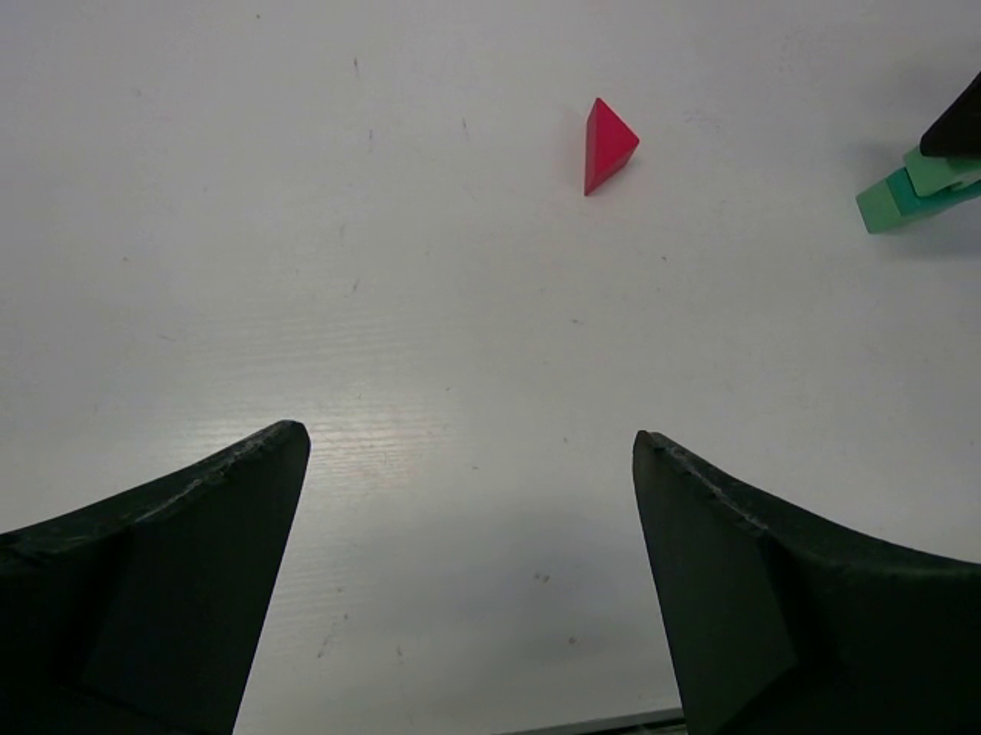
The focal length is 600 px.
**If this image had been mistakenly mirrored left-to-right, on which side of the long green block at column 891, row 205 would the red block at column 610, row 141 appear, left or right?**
right

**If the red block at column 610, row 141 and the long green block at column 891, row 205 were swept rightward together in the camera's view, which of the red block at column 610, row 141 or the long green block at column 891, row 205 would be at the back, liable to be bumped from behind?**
the red block

